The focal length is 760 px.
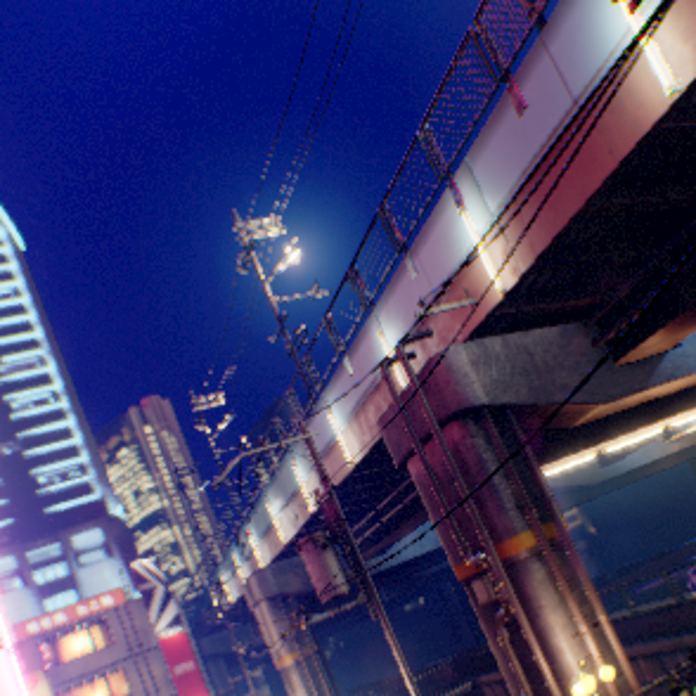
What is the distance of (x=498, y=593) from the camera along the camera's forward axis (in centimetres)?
1522

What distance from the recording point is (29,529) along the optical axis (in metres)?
70.3

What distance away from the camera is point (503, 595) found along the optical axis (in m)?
15.1

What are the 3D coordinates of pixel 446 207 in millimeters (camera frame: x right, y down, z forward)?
(2063, -2701, 15898)

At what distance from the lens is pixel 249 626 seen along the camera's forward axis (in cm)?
5779

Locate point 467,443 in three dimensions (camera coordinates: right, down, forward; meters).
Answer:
(2.58, 2.10, 15.82)

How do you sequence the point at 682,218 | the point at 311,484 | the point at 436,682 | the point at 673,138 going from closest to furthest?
the point at 673,138
the point at 682,218
the point at 311,484
the point at 436,682

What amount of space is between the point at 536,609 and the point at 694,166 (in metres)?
8.81

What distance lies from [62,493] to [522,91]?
6874 centimetres

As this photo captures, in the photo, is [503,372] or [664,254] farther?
[503,372]

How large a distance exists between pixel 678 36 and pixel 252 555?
32.1 meters

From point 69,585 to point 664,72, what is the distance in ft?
230

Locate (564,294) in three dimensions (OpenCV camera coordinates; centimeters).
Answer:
(476, -106, 1652)

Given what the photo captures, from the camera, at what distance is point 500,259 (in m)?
14.7

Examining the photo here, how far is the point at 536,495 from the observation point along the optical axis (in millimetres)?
15529

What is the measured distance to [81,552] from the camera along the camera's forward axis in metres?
70.4

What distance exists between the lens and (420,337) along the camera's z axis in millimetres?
17266

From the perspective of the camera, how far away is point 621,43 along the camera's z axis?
36.9 feet

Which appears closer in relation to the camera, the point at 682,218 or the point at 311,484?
the point at 682,218

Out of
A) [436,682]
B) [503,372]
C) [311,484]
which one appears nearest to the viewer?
[503,372]

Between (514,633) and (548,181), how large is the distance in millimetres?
9314

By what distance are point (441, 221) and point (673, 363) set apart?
6.68m
